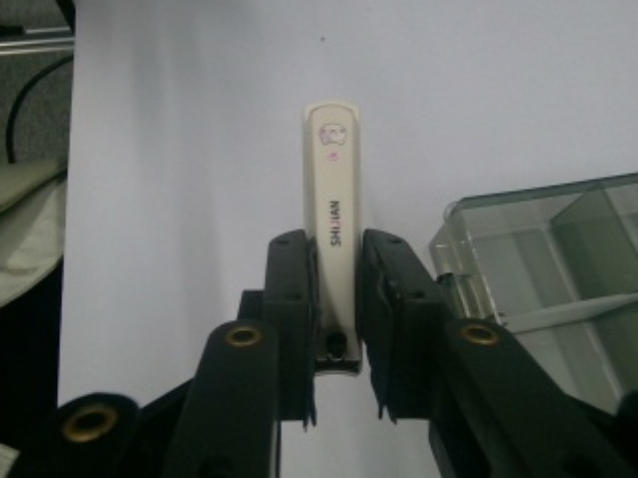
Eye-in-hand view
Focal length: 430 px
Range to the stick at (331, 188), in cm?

9 centimeters

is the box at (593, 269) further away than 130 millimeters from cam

yes

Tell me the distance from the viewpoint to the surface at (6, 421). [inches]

8 inches

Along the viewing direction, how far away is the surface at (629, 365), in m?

0.18 meters

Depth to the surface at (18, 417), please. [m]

0.22 meters

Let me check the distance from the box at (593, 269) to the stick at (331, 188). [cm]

16 centimeters

